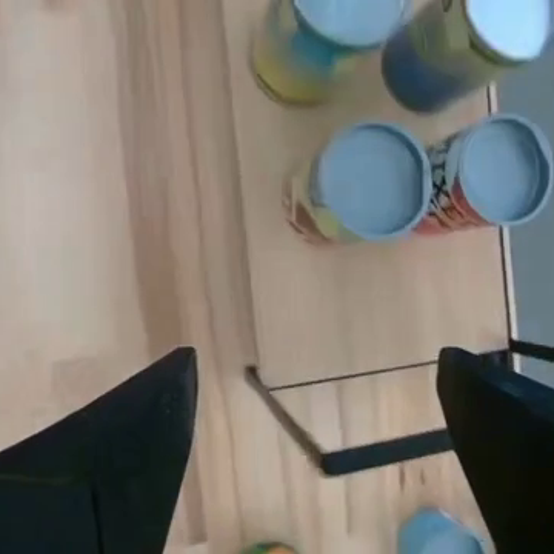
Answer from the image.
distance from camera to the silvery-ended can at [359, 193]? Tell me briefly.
In this image, the depth of the silvery-ended can at [359, 193] is roughly 10.6 inches.
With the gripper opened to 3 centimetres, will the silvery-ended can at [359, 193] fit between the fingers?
no
